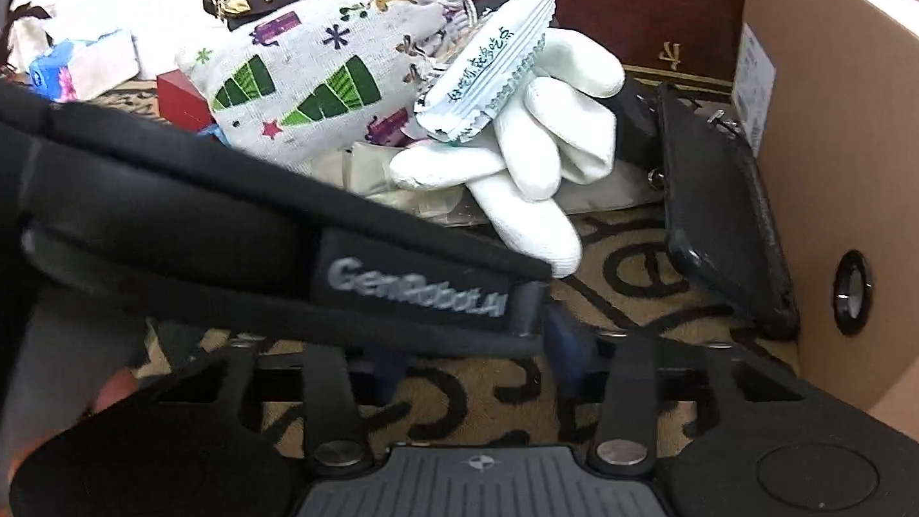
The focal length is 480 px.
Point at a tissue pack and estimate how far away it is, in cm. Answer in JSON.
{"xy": [81, 70], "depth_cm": 38.1}
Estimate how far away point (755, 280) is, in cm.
16.3
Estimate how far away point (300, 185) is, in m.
0.048
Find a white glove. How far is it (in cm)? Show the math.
Location: (532, 147)
Endpoints: (485, 213), (587, 36)
Span in the image = sqrt((587 - 485)**2 + (213 - 36)**2) = 204 px
Physical span ~ 7.7 cm
Depth = focal length * physical span / span in the image = 480 * 7.7 / 204 = 18.1 cm
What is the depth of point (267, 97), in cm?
19.5
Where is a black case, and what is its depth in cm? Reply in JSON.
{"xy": [719, 205], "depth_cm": 18.6}
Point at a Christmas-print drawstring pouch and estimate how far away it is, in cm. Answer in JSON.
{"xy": [313, 77], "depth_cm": 19.8}
